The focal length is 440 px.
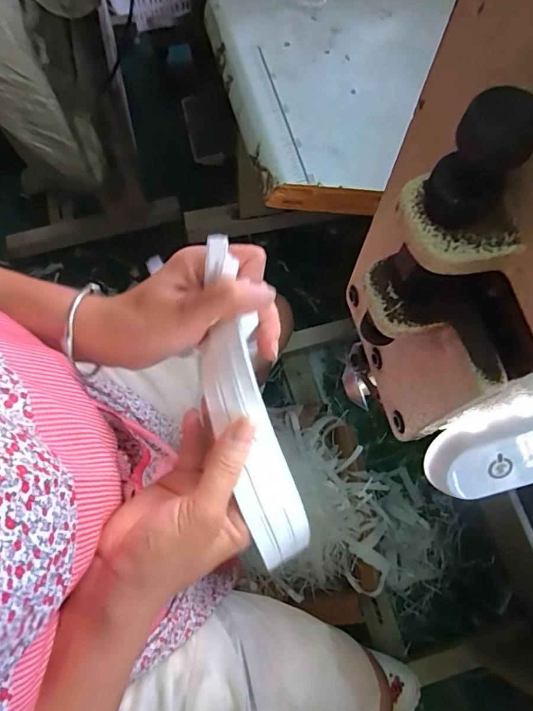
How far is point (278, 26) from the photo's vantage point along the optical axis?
571 millimetres

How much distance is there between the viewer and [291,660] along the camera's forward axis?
0.44 meters

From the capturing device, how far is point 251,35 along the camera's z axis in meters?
0.56

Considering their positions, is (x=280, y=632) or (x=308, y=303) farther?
(x=308, y=303)

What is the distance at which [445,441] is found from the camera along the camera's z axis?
179 mm

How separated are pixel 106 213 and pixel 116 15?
28.61 inches

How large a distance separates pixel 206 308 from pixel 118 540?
0.15 meters

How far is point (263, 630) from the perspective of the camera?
46.2cm

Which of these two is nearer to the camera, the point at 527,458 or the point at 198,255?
the point at 527,458

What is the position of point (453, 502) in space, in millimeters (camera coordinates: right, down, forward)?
(460, 366, 1095)

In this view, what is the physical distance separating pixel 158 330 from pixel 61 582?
155mm

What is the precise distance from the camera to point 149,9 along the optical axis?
5.034 feet

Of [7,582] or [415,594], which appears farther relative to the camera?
[415,594]

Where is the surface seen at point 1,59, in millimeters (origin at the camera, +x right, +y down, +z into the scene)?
(-363, -399, 623)

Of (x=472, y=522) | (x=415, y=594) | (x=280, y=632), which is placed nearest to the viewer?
(x=280, y=632)

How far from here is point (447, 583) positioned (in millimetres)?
1009

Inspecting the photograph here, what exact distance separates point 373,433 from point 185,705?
825 millimetres

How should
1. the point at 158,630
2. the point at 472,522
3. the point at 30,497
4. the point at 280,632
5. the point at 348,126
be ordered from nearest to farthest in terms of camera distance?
the point at 30,497 → the point at 158,630 → the point at 280,632 → the point at 348,126 → the point at 472,522

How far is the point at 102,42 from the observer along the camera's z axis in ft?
4.22

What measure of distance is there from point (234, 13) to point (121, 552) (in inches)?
24.59

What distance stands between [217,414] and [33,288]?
0.557ft

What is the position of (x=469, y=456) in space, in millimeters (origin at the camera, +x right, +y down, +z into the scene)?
(78, 40, 175)

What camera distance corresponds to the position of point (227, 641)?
442mm
